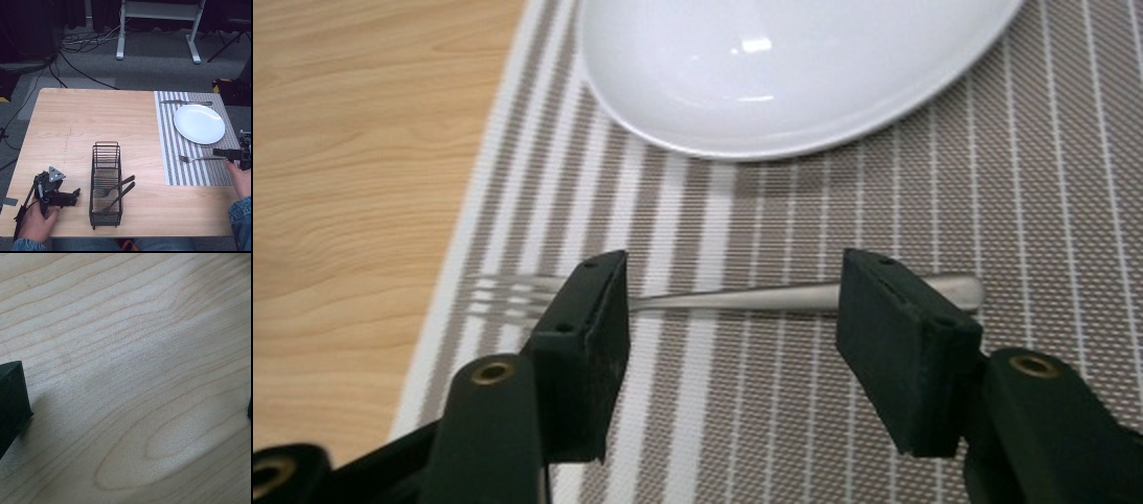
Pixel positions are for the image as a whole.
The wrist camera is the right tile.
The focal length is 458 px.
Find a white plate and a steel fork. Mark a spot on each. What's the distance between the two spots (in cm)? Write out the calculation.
White plate: pixel (778, 63), depth ≈ 20.3 cm
Steel fork: pixel (778, 295), depth ≈ 16.9 cm
Gap across the image ≈ 10.0 cm
Depth gap = 20.3 − 16.9 = 3.4 cm
Distance = √(gap across the image² + depth gap²) = √(10.0² + 3.4²) = 10.6 cm
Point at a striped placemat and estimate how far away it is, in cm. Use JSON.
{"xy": [1050, 261], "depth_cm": 14.6}
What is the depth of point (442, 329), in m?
0.219
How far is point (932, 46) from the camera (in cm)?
17.6
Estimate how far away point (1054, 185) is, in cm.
15.3
